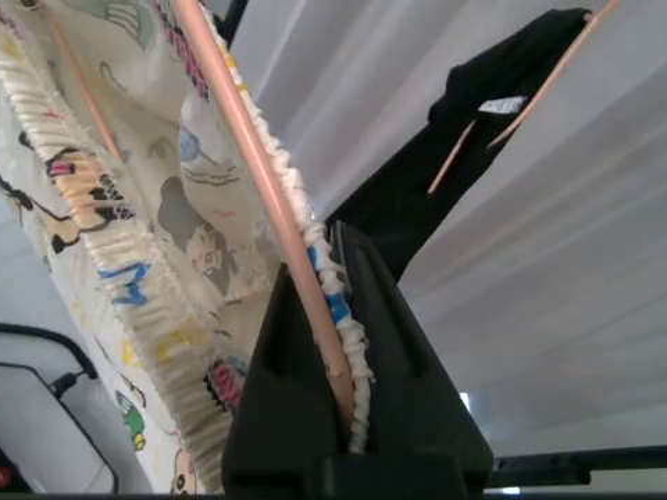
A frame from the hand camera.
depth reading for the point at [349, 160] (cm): 128
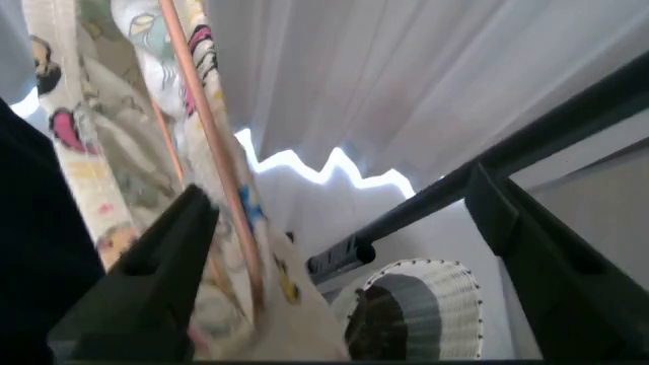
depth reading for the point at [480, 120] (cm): 101
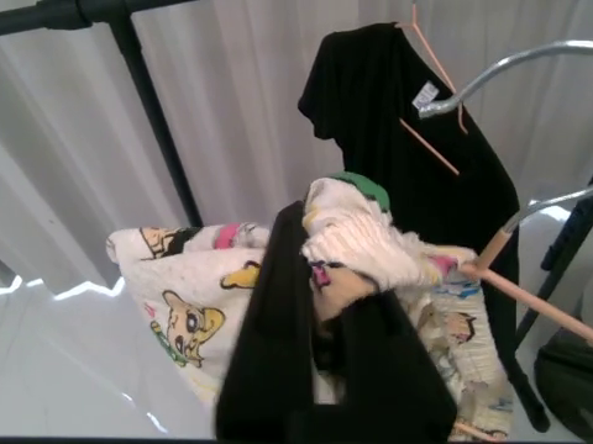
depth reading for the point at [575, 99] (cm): 126
